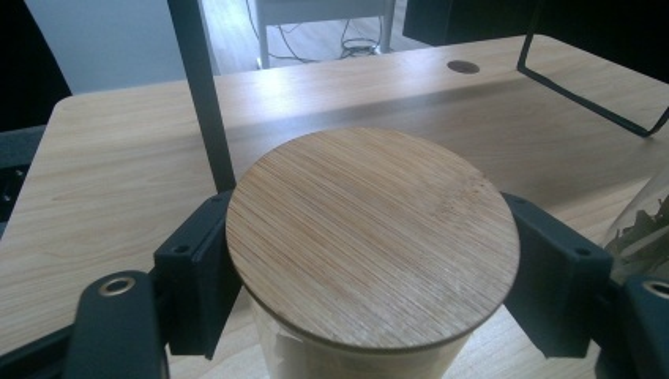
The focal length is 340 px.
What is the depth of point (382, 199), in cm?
6.9
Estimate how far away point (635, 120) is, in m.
0.415
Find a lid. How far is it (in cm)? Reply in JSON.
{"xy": [373, 234], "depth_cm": 6.3}
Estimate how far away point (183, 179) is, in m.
0.312
